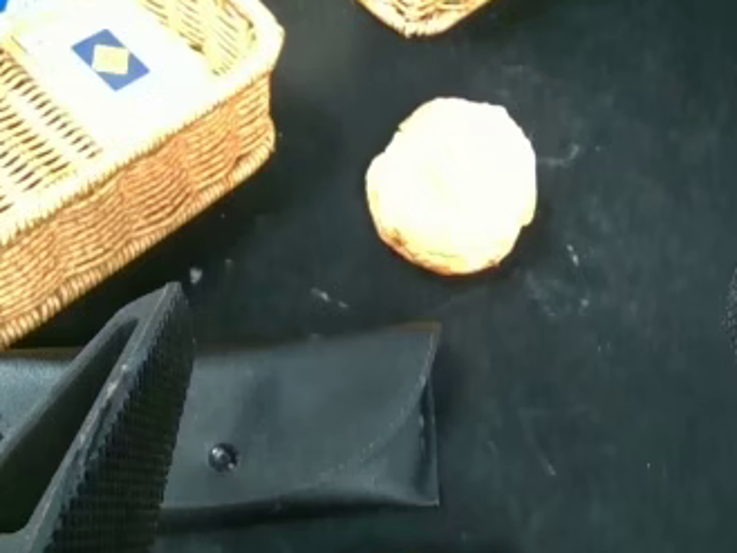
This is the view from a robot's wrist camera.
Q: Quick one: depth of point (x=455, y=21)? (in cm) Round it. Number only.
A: 41
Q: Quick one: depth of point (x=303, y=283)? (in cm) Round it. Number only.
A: 33
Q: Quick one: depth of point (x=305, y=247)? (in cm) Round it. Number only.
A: 33
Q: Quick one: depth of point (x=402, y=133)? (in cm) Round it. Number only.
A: 32
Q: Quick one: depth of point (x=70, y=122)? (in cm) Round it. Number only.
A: 34
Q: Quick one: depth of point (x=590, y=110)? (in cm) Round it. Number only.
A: 40
